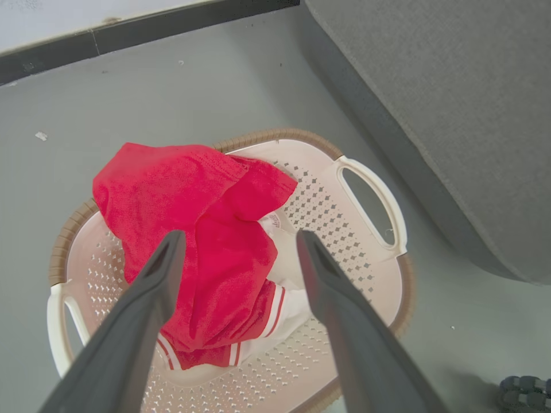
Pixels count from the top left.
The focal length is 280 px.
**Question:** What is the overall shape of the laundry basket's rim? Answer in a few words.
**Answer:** Rounded, roughly oval

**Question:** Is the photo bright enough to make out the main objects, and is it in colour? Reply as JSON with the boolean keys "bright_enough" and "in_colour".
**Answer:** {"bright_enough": true, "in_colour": true}

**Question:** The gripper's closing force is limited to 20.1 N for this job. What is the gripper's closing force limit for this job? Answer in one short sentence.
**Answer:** The closing force limit is 20.1 N.

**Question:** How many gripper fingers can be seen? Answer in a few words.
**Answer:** Two gripper fingers

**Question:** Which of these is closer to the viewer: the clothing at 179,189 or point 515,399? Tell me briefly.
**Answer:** Looks like the clothing at 179,189.

